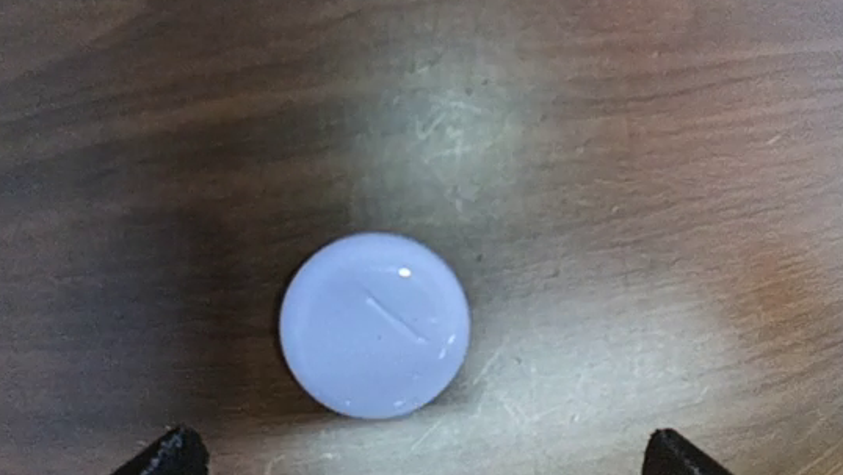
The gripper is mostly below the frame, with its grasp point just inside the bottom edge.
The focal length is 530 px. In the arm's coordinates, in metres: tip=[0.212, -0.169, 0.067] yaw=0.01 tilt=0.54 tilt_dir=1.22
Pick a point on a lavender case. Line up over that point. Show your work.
Lavender case: at (376, 326)
Spot straight below the gripper: (396, 409)
Offset right in the picture ≈ -0.006 m
Offset up in the picture ≈ 0.023 m
Picture right, in the arm's axes = (cos(yaw), sin(yaw)) = (cos(0.01), sin(0.01)) = (1.000, 0.010)
Picture up, in the arm's axes = (-sin(yaw), cos(yaw)) = (-0.010, 1.000)
Move = offset right × picture right + offset up × picture up = -0.006 × (1.000, 0.010) + 0.023 × (-0.010, 1.000) = (-0.006, 0.023) m
Target = tip + move = (0.212, -0.169) + (-0.006, 0.023) = (0.206, -0.146) m
Length of the move = √((-0.006)² + 0.023²) = 0.024 m
Already lined up (within 0.02 m)? 0.024 ≥ 0.02, so no
